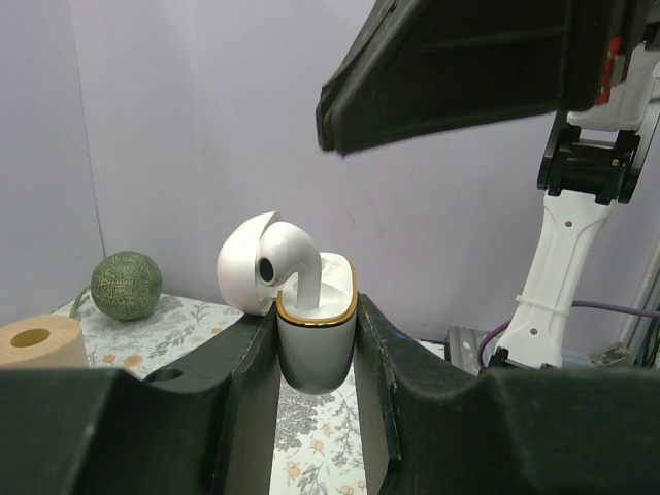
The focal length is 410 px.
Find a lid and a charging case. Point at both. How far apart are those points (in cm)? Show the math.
Lid: pixel (249, 296), depth ≈ 10.5 cm
Charging case: pixel (317, 337), depth ≈ 10.6 cm
Offset across the image ≈ 2.1 cm
Depth offset = 10.6 - 10.5 = 0.1 cm
Straight-line distance = √(offset across the image² + depth offset²) = √(2.1² + 0.1²) = 2.1 cm
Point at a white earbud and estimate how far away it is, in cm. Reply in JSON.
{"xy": [287, 252], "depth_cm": 10.1}
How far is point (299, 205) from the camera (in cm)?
73.9
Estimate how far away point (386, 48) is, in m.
0.107
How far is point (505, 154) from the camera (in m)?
0.628
